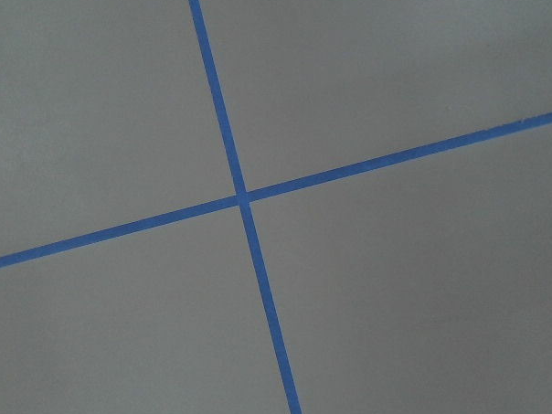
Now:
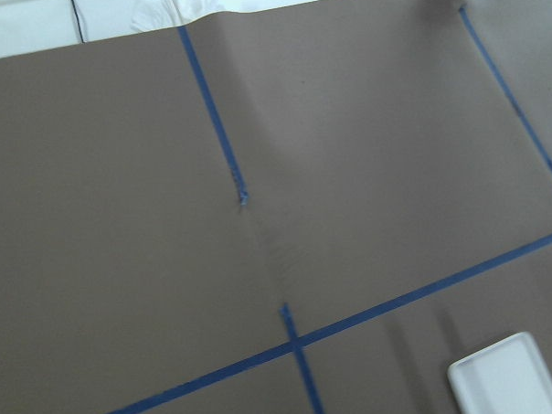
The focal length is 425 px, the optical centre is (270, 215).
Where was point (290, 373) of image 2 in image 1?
out of view
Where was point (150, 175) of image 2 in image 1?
out of view
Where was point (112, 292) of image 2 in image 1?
[451, 22]
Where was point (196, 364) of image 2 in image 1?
[535, 100]
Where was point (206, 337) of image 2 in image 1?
[545, 75]
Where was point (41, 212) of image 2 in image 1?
out of view
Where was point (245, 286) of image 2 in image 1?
out of view
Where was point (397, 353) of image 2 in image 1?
out of view
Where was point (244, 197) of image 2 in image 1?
out of view
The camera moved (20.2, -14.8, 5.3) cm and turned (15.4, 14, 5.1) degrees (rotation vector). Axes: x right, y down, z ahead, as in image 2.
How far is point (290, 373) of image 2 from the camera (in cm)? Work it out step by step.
Same point in image 1: out of view, so can't triangulate
Depth by eye ≈ 41.0 cm
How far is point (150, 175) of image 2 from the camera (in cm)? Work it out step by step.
Same point in image 1: out of view, so can't triangulate
Depth by eye ≈ 45.3 cm
